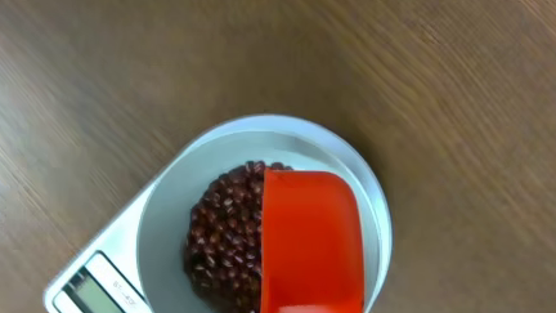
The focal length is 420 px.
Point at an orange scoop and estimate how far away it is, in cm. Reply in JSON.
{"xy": [313, 233], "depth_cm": 10.7}
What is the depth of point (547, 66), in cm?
27.4
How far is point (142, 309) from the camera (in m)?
0.272
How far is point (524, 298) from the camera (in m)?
0.272
